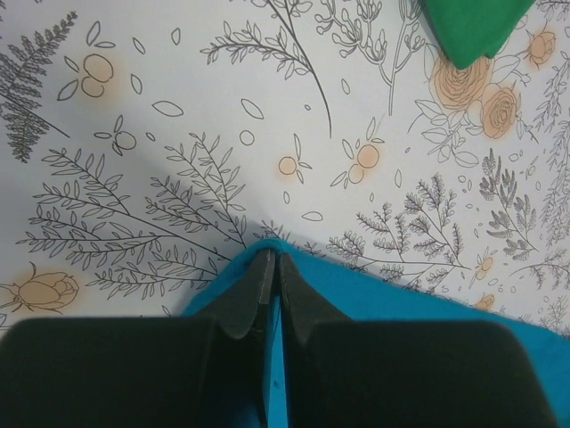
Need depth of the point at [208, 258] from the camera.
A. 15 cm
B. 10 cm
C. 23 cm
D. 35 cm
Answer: A
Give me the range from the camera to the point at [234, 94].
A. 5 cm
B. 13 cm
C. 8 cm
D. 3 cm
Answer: B
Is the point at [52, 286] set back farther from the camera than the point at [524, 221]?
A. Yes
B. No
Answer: B
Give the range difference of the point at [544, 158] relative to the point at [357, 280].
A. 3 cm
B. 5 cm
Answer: A
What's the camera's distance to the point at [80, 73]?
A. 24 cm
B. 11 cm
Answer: B
